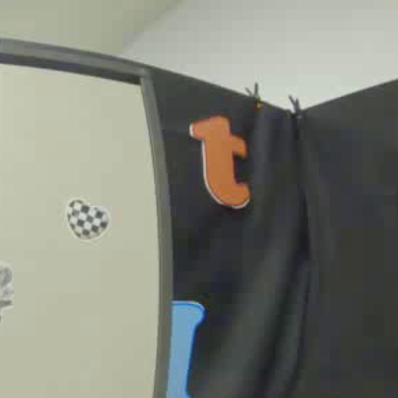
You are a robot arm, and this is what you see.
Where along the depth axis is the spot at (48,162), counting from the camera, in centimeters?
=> About 42.8cm.
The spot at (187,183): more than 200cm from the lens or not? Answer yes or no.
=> No.
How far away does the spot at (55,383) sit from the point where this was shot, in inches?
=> About 14.3in.
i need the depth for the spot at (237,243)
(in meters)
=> About 1.142m.
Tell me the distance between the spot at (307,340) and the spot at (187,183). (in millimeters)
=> About 556mm.
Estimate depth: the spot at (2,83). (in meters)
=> About 0.433m.
